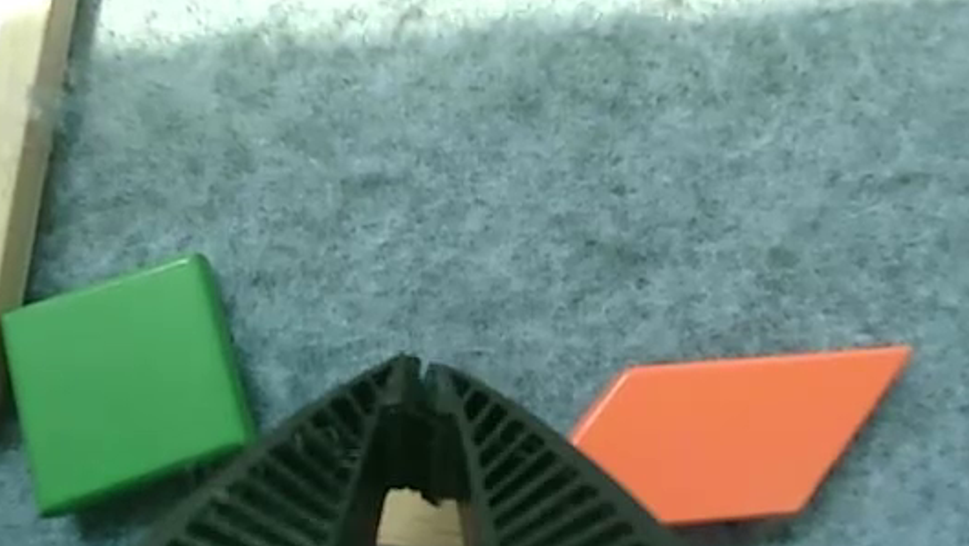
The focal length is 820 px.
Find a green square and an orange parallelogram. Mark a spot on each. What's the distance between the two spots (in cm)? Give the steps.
Green square: pixel (129, 382), depth: about 13.6 cm
Orange parallelogram: pixel (740, 427), depth: about 13.4 cm
Offset in the image plane: about 10.0 cm
Depth offset = 13.6 - 13.4 = 0.2 cm
Total distance = sqrt(offset in the image plane^2 + depth offset^2) = sqrt(10.0^2 + 0.2^2) = 10.0 cm
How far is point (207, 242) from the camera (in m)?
0.151
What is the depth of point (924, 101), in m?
0.158
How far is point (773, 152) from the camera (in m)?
0.155
